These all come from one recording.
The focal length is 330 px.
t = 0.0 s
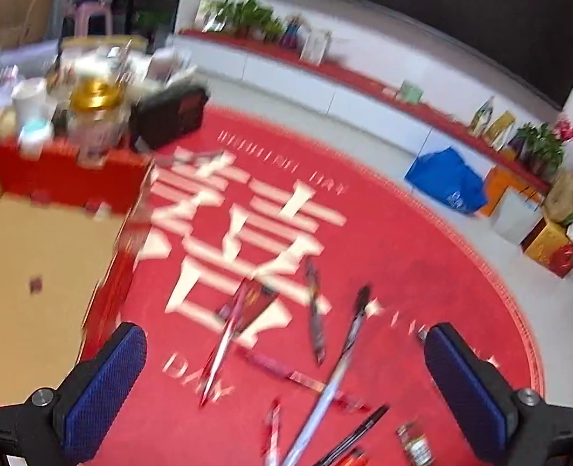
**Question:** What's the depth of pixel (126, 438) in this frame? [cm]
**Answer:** 21 cm.

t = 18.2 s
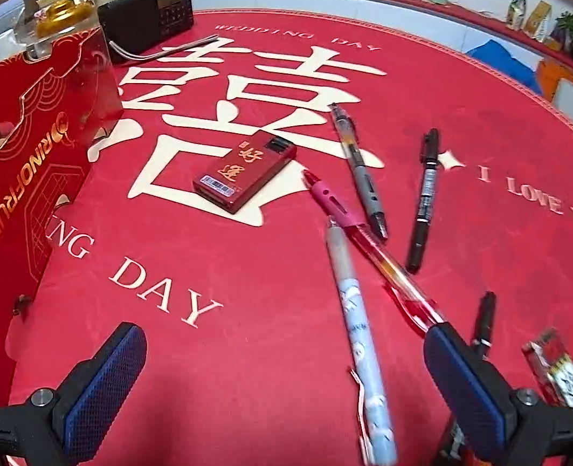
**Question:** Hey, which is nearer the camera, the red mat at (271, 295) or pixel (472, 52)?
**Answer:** It's the red mat at (271, 295).

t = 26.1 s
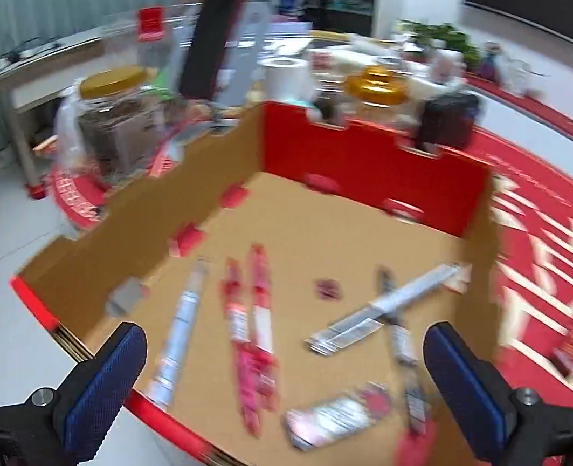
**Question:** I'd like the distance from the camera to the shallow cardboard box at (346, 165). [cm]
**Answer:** Around 32 cm.

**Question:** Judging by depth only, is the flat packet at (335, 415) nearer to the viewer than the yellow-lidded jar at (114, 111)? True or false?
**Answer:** true

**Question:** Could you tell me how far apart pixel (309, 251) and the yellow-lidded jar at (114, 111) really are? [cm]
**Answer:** About 33 cm apart.

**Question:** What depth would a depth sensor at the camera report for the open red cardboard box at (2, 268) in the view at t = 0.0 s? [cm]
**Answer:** The camera is 27 cm from the open red cardboard box at (2, 268) in the view at t = 0.0 s.

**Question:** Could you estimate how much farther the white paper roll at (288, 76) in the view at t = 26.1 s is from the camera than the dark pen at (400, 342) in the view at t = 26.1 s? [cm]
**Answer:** Something like 20 cm.

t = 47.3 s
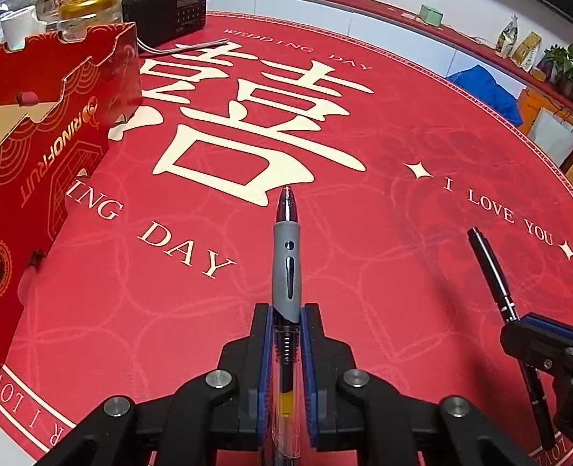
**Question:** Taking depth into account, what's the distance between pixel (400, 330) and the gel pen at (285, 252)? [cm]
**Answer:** ~11 cm

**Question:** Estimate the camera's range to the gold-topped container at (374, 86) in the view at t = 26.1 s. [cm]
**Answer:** Approximately 38 cm.

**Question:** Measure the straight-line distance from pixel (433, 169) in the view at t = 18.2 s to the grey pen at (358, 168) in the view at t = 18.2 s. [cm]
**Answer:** Around 5 cm, point to point.

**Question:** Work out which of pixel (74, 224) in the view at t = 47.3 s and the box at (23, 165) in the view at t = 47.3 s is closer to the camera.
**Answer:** Looks like the box at (23, 165) in the view at t = 47.3 s.

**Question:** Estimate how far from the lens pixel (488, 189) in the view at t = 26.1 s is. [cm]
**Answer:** The depth is 25 cm.

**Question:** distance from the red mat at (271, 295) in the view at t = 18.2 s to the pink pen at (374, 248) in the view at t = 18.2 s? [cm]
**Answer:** They're about 6 cm apart.

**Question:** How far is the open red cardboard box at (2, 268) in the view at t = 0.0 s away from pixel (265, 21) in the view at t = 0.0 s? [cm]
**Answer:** I'd say 197 cm.

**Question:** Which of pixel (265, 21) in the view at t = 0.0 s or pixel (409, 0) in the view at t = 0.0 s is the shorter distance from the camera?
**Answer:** Should be pixel (409, 0) in the view at t = 0.0 s.

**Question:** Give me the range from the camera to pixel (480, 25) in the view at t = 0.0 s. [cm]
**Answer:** Close to 127 cm.

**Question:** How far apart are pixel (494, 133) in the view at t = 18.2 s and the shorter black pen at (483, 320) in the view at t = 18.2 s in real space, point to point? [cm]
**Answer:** Roughly 21 cm in a straight line.

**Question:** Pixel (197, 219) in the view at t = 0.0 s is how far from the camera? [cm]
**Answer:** About 41 cm.

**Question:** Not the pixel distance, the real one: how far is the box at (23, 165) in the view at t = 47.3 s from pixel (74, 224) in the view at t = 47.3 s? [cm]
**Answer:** Roughly 7 cm.

